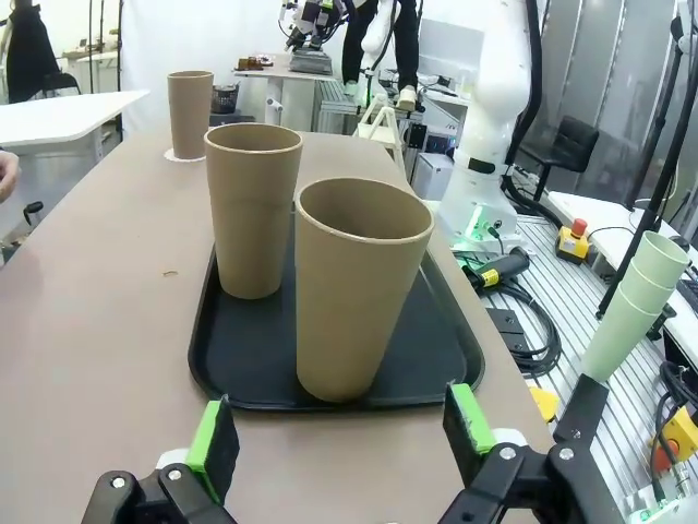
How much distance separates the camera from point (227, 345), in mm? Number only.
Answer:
325
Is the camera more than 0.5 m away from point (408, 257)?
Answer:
No.
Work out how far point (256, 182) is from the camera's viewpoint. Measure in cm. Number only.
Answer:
29.9
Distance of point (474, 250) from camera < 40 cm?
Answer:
No.
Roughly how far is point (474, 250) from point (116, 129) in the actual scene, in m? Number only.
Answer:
2.436
